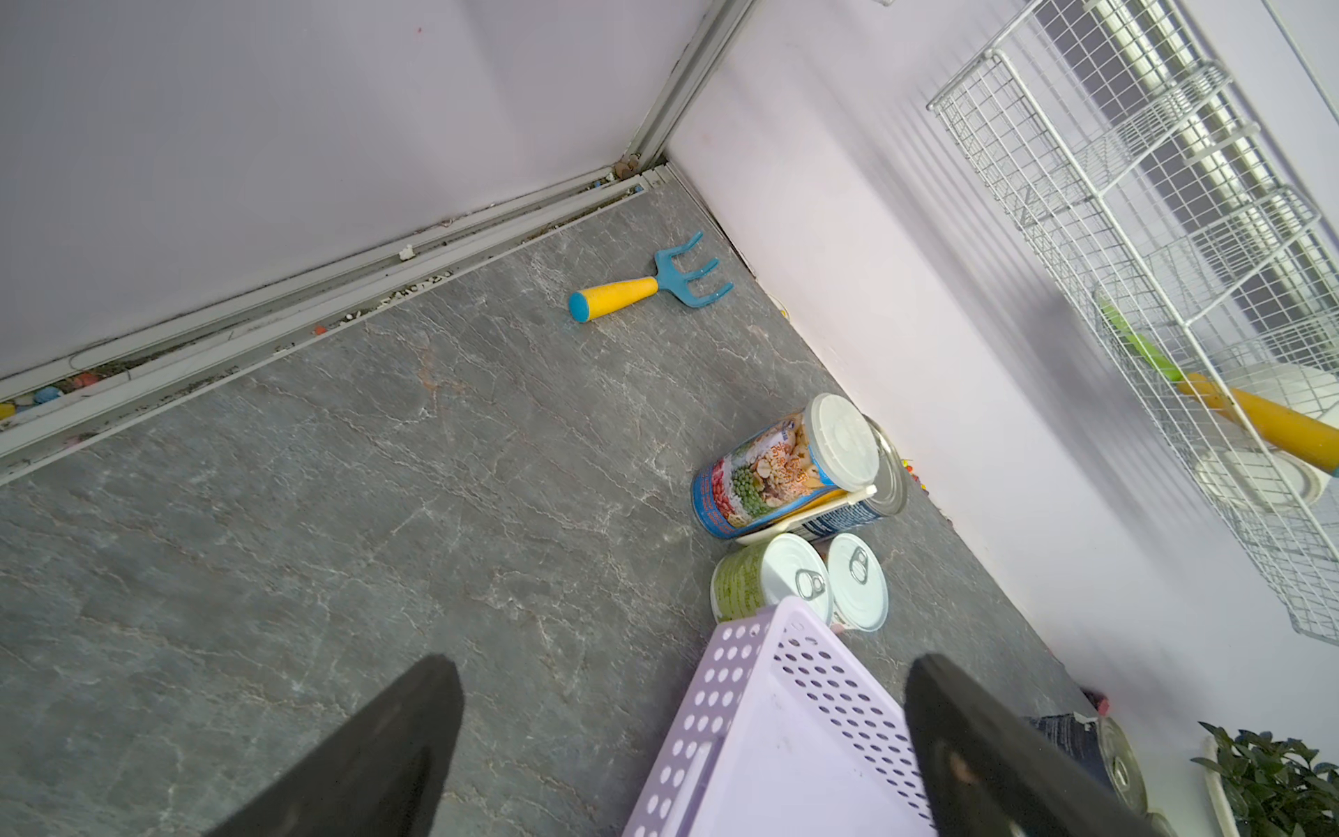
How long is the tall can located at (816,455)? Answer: Somewhere around 15.2 centimetres.
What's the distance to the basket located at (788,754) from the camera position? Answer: Approximately 35.2 centimetres.
